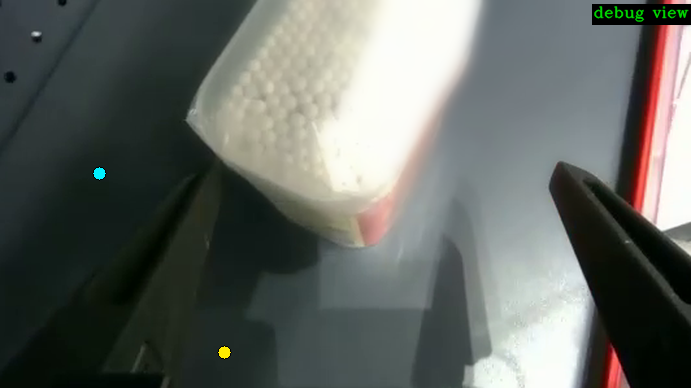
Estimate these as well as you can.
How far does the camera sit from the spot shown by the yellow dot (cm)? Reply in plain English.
It's roughly 18.6 centimetres from the lens.

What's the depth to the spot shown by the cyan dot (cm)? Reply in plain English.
Looks like 22.3 centimetres.

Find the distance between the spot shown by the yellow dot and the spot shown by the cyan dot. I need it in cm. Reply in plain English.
I'd say 11.5 centimetres.

